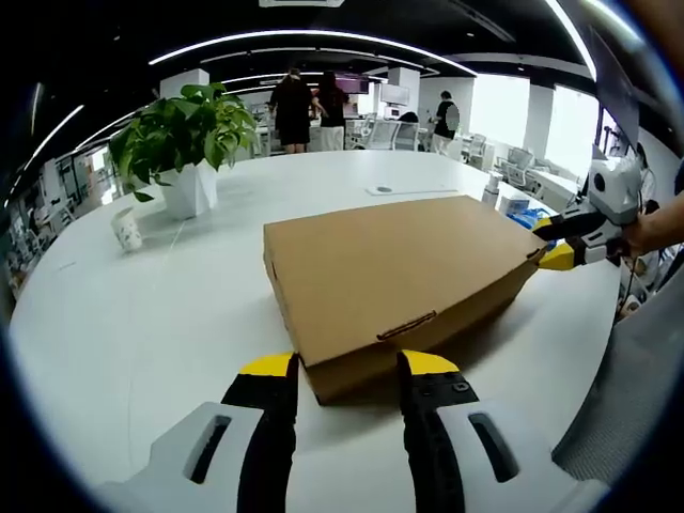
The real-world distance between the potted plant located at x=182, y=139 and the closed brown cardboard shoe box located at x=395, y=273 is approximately 1.4 feet.
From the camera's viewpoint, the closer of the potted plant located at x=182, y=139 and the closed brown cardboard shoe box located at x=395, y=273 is the closed brown cardboard shoe box.
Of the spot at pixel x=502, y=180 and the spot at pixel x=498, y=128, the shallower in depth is the spot at pixel x=502, y=180.
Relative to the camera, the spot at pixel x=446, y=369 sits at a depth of 0.3 feet.
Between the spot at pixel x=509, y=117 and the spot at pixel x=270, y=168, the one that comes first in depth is the spot at pixel x=270, y=168.
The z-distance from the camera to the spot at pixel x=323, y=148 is 8.8 feet.
